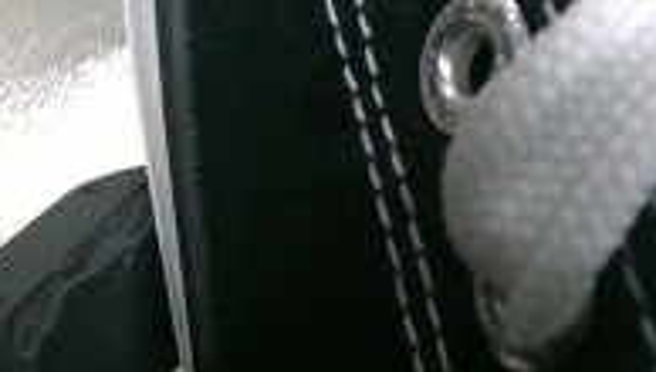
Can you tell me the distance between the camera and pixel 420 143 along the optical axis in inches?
2.58

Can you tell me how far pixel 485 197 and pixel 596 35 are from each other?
1.5cm

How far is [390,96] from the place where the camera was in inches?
2.68

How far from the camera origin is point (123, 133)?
0.327 m

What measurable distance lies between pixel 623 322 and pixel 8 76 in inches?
12.52

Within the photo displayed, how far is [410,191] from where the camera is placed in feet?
0.218

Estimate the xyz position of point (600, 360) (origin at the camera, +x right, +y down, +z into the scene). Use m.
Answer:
(0.021, 0.013, 0.054)

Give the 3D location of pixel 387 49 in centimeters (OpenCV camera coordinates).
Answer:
(0.6, -1.3, 6.8)

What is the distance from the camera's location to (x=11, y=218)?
1.045 ft

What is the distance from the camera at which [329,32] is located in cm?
7.3

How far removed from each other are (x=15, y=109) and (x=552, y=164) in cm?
30.9

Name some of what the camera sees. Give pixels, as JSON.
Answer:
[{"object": "black canvas sneaker", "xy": [309, 319]}]

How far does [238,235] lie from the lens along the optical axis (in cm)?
8.0

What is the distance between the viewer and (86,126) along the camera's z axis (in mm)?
326
